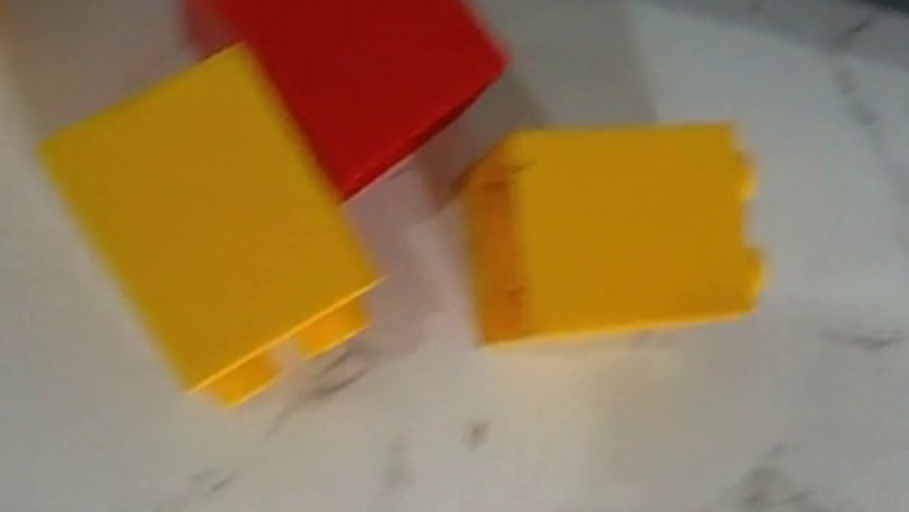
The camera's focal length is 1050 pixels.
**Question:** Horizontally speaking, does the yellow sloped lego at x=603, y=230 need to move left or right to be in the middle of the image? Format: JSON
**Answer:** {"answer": "left"}

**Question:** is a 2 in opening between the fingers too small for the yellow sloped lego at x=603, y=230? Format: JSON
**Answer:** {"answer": false}

